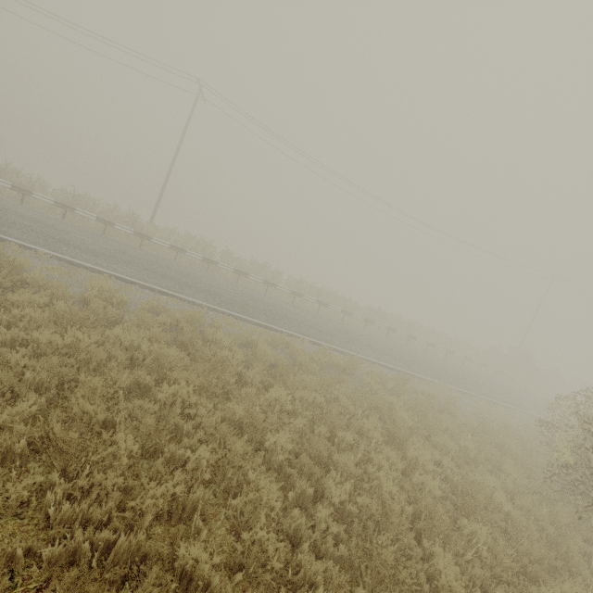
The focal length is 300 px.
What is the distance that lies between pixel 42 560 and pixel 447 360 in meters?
25.7

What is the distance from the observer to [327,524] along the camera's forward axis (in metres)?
4.40

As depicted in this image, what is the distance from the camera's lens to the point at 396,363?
49.3ft

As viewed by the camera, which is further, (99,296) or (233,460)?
(99,296)

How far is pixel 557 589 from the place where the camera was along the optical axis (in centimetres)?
418

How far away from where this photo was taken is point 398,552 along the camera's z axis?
13.7 ft

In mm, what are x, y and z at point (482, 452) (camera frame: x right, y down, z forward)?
(5022, 4221, 8016)

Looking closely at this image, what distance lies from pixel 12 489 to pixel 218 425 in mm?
2494

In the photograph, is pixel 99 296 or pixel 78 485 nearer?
pixel 78 485

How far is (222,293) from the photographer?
1410cm

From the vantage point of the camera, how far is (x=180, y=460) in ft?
13.0

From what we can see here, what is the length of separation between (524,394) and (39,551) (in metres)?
28.5

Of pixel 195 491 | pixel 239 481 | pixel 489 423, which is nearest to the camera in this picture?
pixel 195 491

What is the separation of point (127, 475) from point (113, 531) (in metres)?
0.59

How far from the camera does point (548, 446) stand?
430 inches

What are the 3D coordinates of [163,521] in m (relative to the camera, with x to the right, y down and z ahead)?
(-1.54, 2.61, 3.44)

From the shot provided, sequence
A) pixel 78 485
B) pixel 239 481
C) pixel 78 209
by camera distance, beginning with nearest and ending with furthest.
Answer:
1. pixel 78 485
2. pixel 239 481
3. pixel 78 209

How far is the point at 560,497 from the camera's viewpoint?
7.50 meters

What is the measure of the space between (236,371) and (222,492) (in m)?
3.27

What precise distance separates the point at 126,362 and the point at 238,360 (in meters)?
2.81

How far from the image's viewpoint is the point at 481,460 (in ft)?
26.2

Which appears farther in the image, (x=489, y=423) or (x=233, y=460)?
(x=489, y=423)
